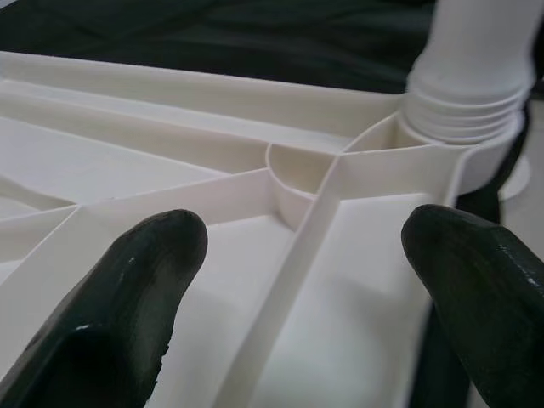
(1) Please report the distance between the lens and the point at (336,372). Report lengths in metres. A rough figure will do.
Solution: 0.12
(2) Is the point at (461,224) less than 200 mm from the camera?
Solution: Yes
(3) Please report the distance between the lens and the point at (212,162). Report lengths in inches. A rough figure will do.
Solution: 9
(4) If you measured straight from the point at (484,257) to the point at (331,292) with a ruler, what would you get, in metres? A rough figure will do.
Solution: 0.08
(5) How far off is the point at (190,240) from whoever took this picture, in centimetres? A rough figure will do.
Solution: 9
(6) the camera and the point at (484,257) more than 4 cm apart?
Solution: Yes
